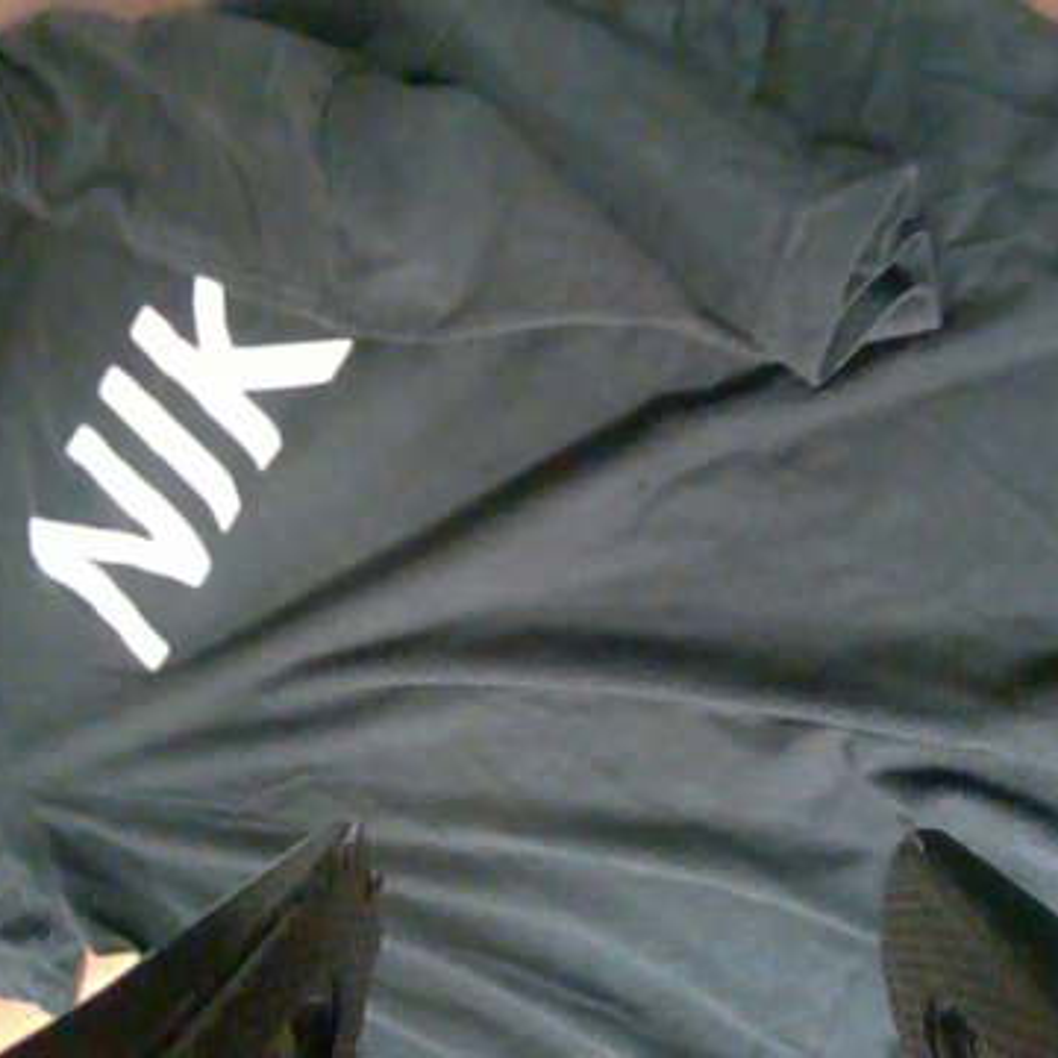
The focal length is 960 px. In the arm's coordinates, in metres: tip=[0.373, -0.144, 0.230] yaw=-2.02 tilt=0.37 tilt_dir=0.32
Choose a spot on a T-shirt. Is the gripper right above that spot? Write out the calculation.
T-shirt: at (653, 445)
Spot straight below the gripper: (814, 518)
Offset right in the image ≈ -0.055 m
Offset up in the image ≈ 0.024 m
Image right, in the arm's axes = (cos(yaw), sin(yaw)) = (cos(-2.02), sin(-2.02)) = (-0.434, -0.901)
Image up, in the arm's axes = (-sin(yaw), cos(yaw)) = (0.901, -0.434)
Move = offset right × image right + offset up × image up = -0.055 × (-0.434, -0.901) + 0.024 × (0.901, -0.434) = (0.045, 0.039) m
New position = tip + move = (0.373, -0.144) + (0.045, 0.039) = (0.418, -0.105) m
Length of the move = √(0.045² + 0.039²) = 0.060 m
Lined up (within 0.02 m)? 0.060 ≥ 0.02, so no
